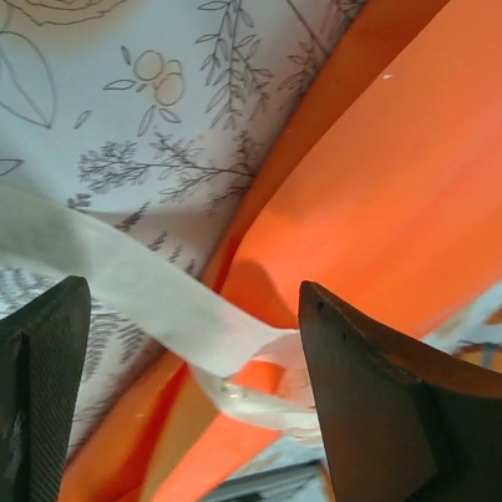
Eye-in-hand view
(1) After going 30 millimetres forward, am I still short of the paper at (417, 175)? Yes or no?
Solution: yes
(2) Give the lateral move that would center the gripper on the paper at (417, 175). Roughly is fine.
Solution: right: 79 millimetres
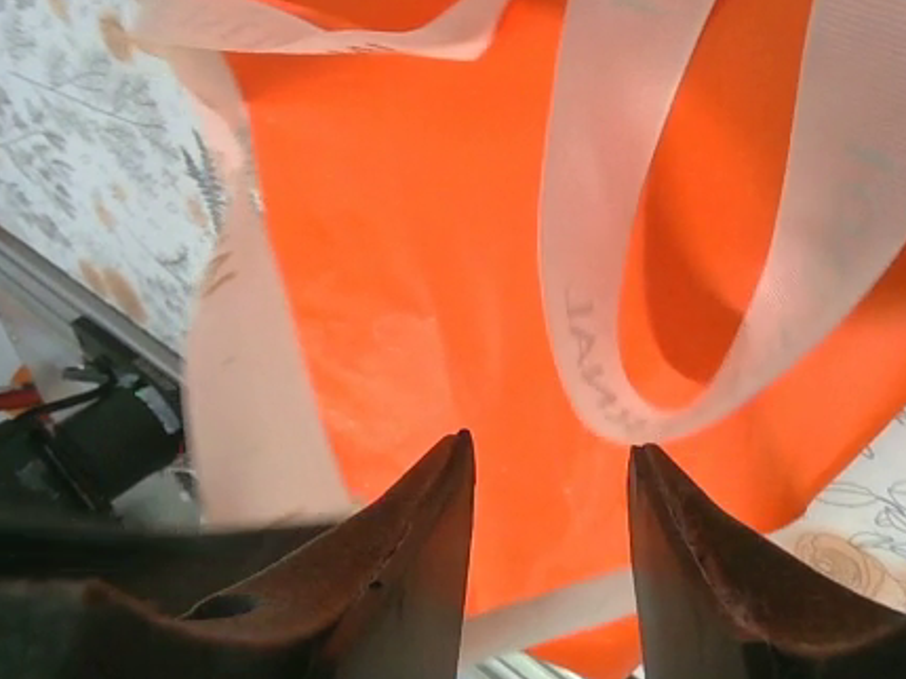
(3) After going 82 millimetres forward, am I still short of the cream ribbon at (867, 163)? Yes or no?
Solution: no
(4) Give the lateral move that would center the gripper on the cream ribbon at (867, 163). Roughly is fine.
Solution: right: 62 millimetres
